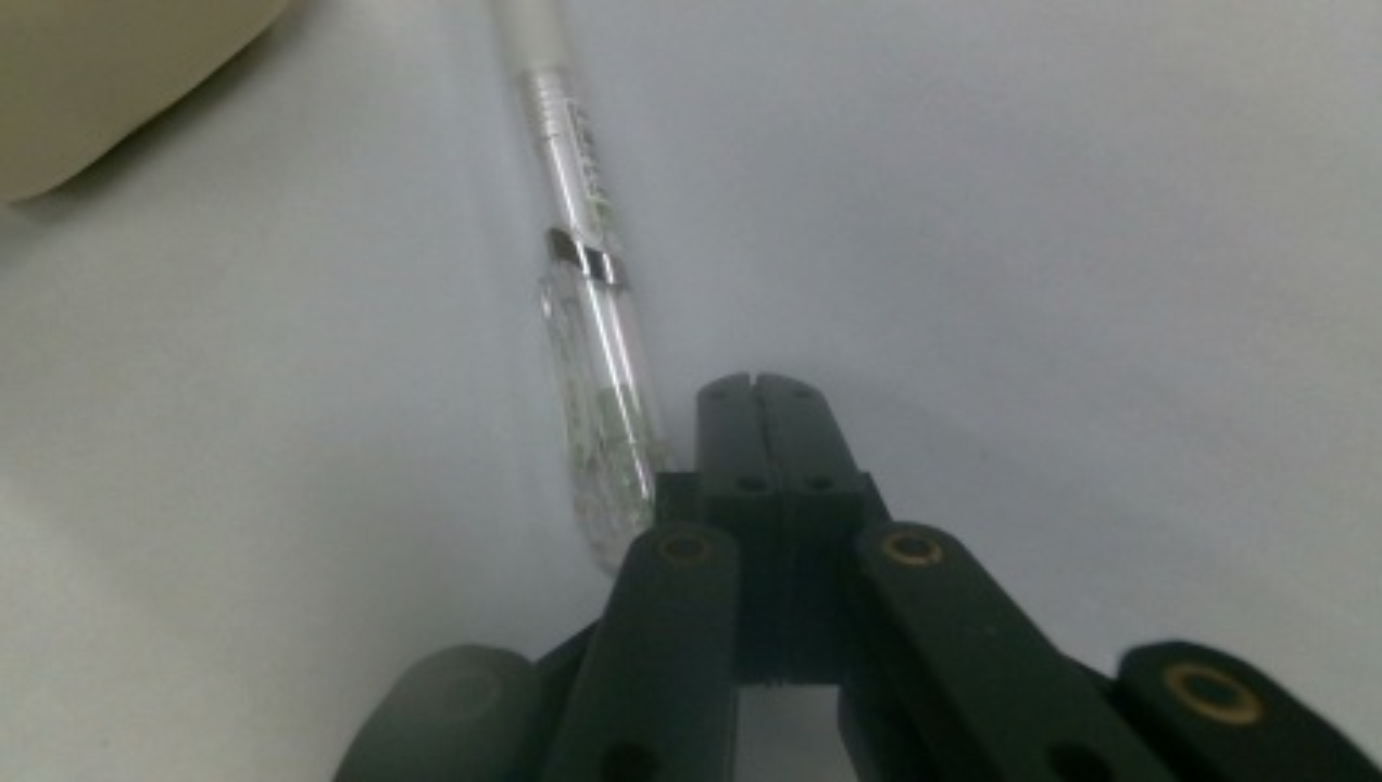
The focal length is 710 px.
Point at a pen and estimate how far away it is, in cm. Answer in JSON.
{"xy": [617, 448], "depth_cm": 11.2}
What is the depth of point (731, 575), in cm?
6.5
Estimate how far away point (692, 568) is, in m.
0.07
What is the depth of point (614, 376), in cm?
11.5
